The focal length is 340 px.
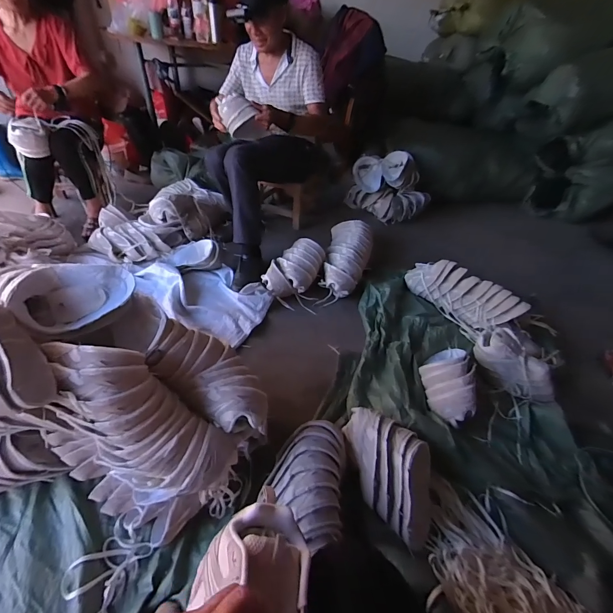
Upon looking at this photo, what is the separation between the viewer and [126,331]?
851 mm

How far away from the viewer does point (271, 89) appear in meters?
1.577

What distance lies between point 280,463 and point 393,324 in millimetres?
791

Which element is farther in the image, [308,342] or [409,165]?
[409,165]

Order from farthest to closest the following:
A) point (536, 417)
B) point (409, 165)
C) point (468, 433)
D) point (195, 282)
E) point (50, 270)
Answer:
point (409, 165) > point (195, 282) > point (536, 417) > point (468, 433) > point (50, 270)

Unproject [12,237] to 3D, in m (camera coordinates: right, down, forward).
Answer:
(-1.156, -0.272, 1.322)

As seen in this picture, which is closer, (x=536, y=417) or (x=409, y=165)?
(x=536, y=417)

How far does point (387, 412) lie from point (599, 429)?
0.826 metres

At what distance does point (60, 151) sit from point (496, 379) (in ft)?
6.840

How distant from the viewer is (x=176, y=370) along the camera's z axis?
753mm

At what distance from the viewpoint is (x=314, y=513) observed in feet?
2.210

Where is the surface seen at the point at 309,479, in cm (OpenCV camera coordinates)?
(0.7, 36.8, 71.5)

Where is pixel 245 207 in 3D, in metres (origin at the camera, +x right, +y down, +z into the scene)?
(-0.269, -0.436, 1.486)

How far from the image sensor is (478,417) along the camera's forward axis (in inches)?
39.51

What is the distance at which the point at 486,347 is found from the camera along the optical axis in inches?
47.06

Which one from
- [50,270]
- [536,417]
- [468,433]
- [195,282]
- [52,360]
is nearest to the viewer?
[52,360]

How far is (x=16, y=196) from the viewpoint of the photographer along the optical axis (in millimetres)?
2197

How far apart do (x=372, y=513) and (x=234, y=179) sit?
130.7 centimetres

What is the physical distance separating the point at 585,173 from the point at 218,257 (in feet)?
7.520

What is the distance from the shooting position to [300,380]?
1175 millimetres

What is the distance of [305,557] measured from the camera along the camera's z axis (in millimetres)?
394

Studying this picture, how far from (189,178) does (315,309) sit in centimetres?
125.5

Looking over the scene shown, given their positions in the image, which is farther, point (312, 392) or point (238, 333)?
point (238, 333)
